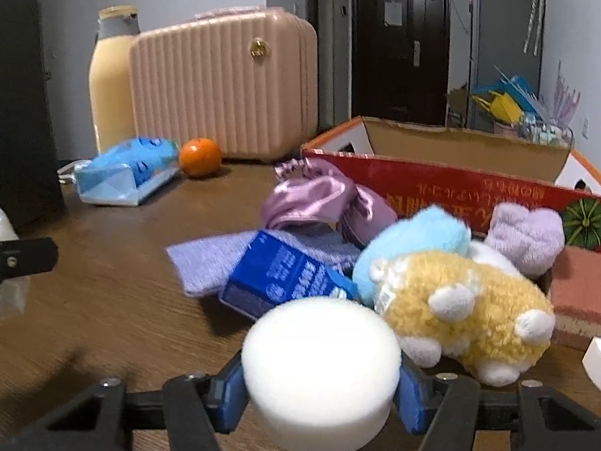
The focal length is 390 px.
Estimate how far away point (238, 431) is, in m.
0.182
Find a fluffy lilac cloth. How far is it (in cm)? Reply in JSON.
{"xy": [526, 236], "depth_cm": 24.4}
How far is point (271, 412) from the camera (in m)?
0.107
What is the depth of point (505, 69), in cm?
244.2
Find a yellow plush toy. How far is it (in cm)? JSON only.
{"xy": [482, 314], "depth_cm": 17.9}
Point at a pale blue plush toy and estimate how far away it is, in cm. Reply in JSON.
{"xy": [433, 229], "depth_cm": 24.0}
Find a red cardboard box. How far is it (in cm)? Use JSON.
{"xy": [465, 172], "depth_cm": 33.1}
